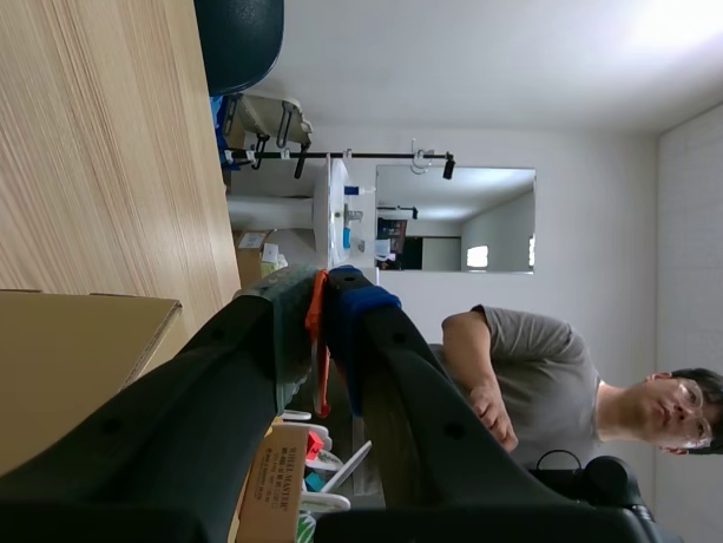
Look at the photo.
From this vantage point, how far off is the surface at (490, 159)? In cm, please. Close to 254.5cm.
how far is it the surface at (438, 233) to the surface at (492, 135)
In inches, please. I'd say 26.6in.
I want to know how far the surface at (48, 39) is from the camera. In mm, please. Depth: 249mm.
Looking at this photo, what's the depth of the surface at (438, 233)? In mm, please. The camera is 2897mm from the surface at (438, 233).
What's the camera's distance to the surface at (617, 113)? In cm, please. It's about 223.6cm away.
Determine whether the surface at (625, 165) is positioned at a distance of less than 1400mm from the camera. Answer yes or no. no
